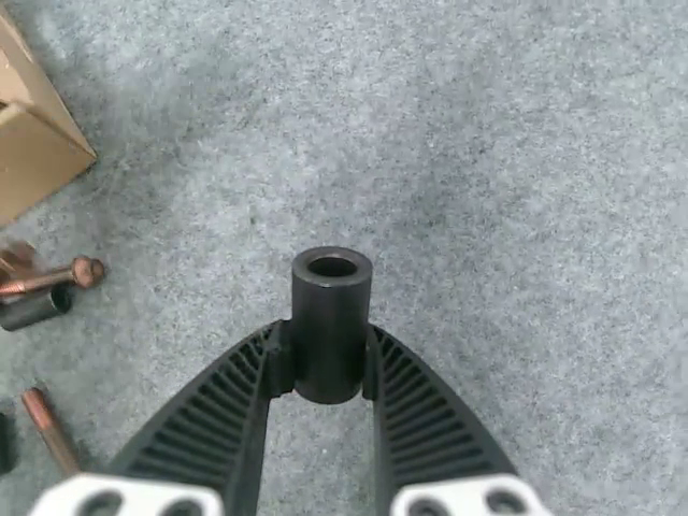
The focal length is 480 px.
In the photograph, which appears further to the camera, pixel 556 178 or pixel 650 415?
pixel 556 178

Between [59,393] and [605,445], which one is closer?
[605,445]

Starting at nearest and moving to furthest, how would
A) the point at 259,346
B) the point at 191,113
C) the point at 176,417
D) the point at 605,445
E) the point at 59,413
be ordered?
the point at 176,417, the point at 259,346, the point at 605,445, the point at 59,413, the point at 191,113

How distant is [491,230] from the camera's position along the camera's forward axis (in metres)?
0.286

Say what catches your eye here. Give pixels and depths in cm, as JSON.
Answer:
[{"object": "held sleeve", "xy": [330, 313], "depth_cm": 11.6}]

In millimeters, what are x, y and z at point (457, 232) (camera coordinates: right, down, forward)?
(61, -15, 287)

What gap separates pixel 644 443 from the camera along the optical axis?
0.821 ft

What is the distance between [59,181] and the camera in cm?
30.8

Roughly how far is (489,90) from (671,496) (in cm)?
24.7

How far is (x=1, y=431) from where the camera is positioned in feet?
0.887

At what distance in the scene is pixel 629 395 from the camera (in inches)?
10.11

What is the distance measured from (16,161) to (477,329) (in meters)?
0.277

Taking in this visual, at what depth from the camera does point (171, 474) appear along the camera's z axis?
7.9 cm

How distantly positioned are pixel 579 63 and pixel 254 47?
0.214 metres

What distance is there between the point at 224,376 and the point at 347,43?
0.281 m

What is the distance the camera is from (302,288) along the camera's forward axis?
115 mm

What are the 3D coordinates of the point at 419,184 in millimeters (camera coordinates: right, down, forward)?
(40, -45, 297)

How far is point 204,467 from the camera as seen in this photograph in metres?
0.082
